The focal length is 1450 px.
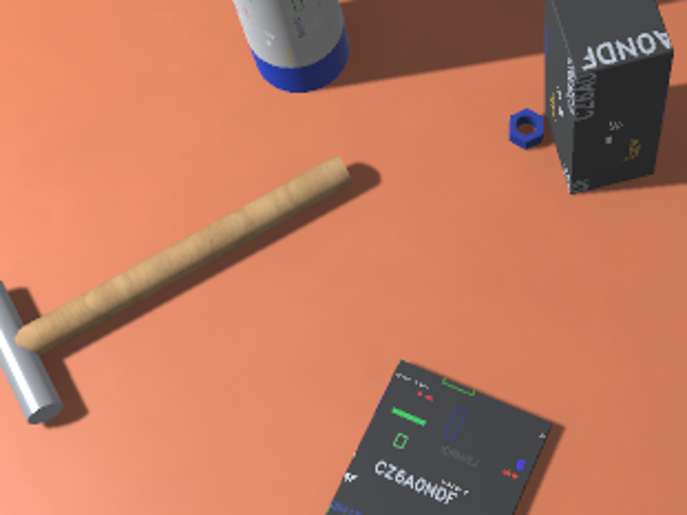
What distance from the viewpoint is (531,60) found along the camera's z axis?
112.6 cm

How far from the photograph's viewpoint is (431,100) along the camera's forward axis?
1124mm

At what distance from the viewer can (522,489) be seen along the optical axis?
3.251ft

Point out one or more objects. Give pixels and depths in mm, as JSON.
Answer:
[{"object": "book", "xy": [423, 507], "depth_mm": 995}, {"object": "box", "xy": [606, 74], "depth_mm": 917}]

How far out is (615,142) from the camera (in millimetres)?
1012

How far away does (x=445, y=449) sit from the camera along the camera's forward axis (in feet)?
3.308

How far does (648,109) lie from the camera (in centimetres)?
97.5

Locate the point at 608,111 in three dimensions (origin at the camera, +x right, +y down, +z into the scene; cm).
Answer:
(17.9, -9.8, 96.6)

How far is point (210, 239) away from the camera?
1.074 metres

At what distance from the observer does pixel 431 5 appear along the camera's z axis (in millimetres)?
1156

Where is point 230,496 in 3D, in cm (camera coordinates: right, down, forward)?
(-7.8, 16.6, 102.5)
